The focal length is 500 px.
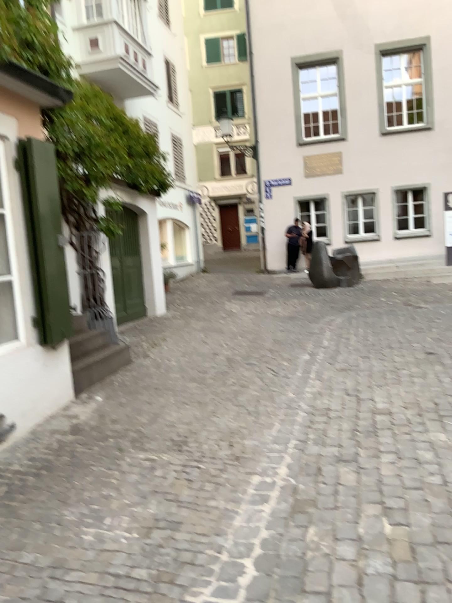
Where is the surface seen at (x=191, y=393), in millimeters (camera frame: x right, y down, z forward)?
(-337, 870, 4672)

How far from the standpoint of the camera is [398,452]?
328cm

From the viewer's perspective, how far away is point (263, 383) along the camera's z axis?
4910 mm

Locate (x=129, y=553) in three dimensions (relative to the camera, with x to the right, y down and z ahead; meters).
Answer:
(-0.47, 1.22, 2.41)

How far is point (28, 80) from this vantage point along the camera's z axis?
3996mm

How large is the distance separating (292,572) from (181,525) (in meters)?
0.68

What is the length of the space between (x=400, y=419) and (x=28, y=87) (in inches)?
153

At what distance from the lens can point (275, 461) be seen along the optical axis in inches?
130

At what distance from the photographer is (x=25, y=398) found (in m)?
3.94

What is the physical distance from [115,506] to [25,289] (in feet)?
6.77

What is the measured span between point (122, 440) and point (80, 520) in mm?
1006

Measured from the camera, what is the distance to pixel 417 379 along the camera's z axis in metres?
4.68

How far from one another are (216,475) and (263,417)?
1020mm

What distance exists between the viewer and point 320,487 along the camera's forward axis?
292 centimetres

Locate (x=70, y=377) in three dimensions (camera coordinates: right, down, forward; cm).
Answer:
(-144, 71, 462)

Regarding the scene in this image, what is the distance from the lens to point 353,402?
4.25m

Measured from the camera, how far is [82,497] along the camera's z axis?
2926 mm

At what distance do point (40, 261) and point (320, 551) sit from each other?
3096 millimetres
